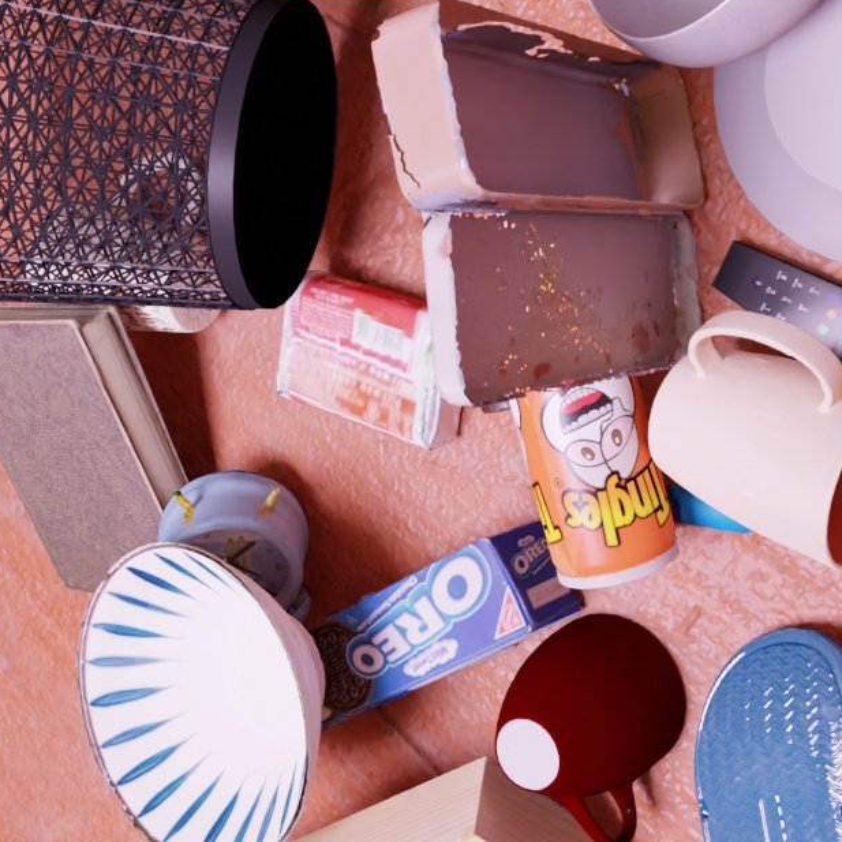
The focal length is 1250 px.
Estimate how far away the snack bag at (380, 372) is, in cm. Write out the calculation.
Edges: (280, 349), (461, 409)
True size across the view ~ 10.8 cm
Size in pixels = sqrt((461 - 280)**2 + (409 - 349)**2) = 191 px
Depth = focal length * true size / size in pixels = 1250 * 10.8 / 191 = 70.7 cm
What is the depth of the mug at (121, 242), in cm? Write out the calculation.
Edges: (24, 269), (213, 271)
True size across the view ~ 11.7 cm
Size in pixels = sqrt((213 - 24)**2 + (271 - 269)**2) = 189 px
Depth = focal length * true size / size in pixels = 1250 * 11.7 / 189 = 77.4 cm
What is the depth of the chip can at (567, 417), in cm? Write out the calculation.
Edges: (569, 213), (569, 587)
True size across the view ~ 18.0 cm
Size in pixels = 587 - 213 = 374 px
Depth = focal length * true size / size in pixels = 1250 * 18.0 / 374 = 60.2 cm
